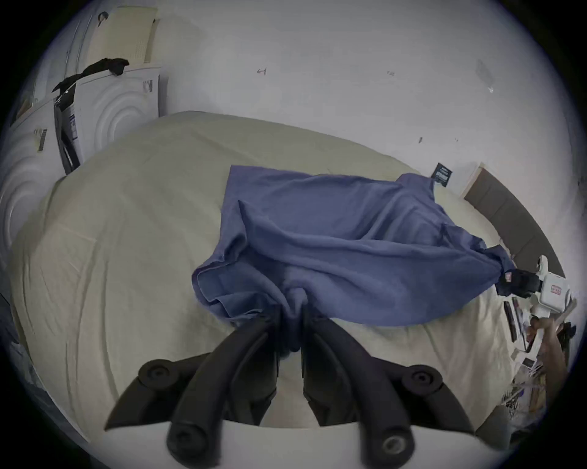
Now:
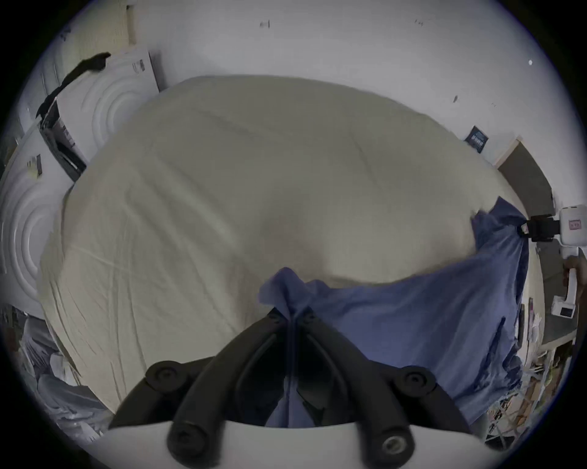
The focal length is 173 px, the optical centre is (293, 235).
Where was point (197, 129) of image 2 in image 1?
[196, 147]
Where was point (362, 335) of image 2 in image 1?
[355, 316]
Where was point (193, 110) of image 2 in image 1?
[192, 133]
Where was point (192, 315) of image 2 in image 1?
[171, 291]
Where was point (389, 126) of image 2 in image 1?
[361, 162]
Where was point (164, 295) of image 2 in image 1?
[144, 269]
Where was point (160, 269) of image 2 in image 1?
[146, 246]
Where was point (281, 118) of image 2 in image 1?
[269, 148]
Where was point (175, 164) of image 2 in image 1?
[174, 168]
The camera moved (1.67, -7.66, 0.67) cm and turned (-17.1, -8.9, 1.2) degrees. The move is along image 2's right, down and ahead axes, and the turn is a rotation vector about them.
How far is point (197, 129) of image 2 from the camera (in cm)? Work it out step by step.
Same point in image 1: (196, 147)
Lens distortion: too large to triangulate
Depth by eye ≈ 29.2 cm
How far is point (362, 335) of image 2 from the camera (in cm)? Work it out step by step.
Same point in image 1: (355, 316)
Lens distortion: too large to triangulate
Depth by eye ≈ 16.3 cm
